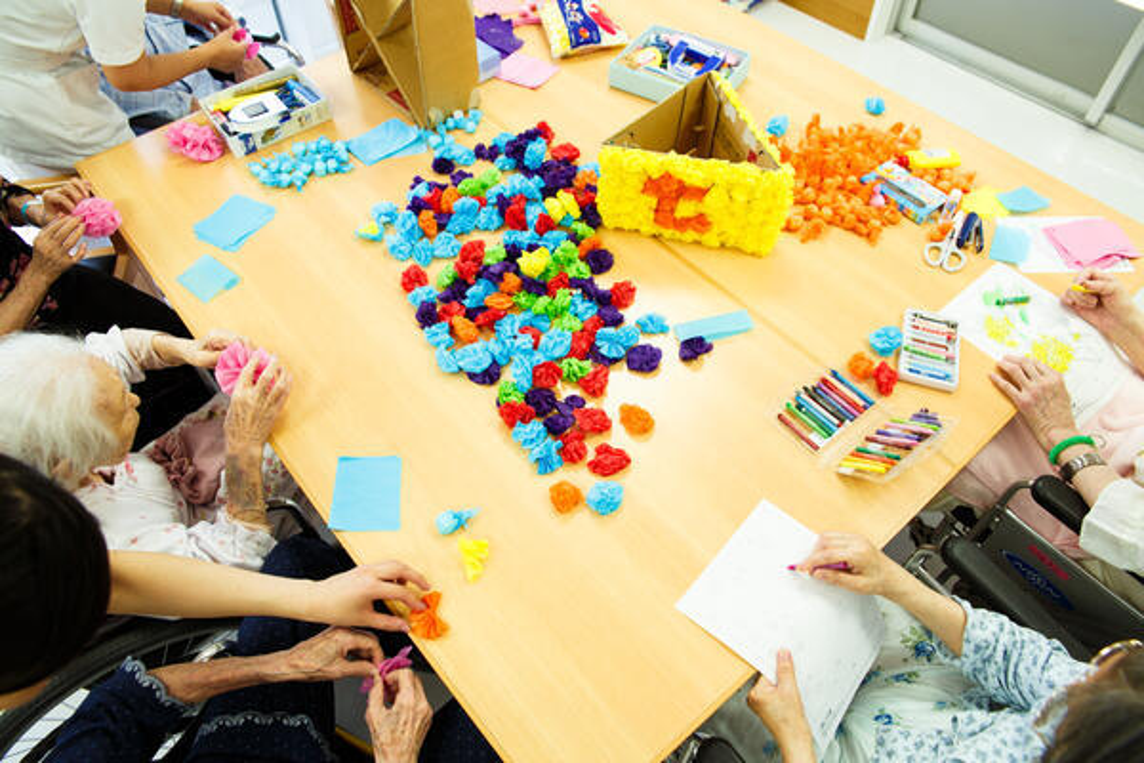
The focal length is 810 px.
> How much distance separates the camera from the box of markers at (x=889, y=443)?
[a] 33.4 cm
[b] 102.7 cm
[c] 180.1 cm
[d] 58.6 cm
[b] 102.7 cm
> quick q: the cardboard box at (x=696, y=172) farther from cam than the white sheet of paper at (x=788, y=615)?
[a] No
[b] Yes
[b] Yes
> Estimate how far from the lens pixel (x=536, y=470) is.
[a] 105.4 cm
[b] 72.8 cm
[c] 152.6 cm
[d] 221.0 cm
[a] 105.4 cm
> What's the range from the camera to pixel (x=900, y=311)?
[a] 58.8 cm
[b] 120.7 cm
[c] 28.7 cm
[b] 120.7 cm
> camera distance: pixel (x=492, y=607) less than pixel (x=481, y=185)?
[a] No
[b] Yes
[b] Yes
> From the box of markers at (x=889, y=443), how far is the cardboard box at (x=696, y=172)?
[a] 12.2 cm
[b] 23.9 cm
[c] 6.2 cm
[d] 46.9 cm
[d] 46.9 cm
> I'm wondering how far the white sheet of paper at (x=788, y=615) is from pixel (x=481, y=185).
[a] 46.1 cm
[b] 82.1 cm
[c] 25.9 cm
[b] 82.1 cm
